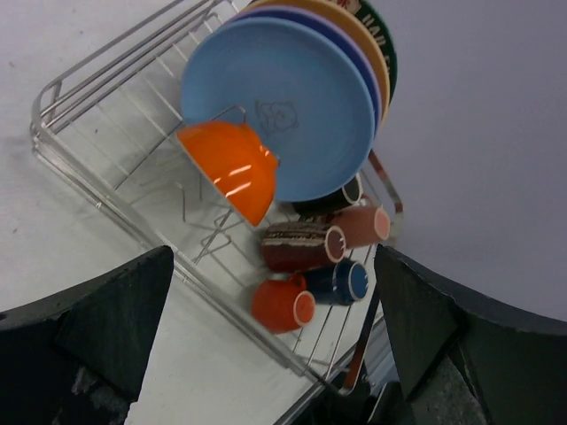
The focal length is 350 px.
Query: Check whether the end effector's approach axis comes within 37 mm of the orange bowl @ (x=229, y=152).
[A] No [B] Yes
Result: A
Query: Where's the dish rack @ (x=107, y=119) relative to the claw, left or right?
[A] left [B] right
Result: A
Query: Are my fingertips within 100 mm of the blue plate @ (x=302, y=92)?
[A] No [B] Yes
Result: A
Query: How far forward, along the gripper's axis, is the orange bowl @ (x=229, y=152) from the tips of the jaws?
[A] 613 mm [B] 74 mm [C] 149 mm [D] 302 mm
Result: C
